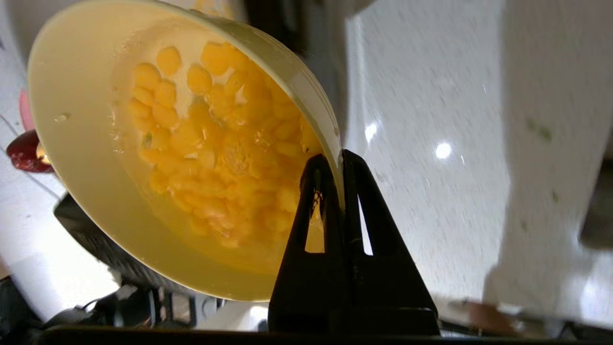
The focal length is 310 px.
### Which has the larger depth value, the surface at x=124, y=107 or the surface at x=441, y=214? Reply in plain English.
The surface at x=441, y=214 is deeper.

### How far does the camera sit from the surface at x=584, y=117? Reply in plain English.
The camera is 10.5 inches from the surface at x=584, y=117.

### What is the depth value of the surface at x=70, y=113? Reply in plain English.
It's 6.4 inches away.

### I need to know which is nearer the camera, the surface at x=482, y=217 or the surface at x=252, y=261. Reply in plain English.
That's the surface at x=252, y=261.

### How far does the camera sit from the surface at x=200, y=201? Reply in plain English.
I'd say 7.5 inches.

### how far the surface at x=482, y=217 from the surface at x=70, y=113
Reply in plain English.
Close to 14.7 inches.

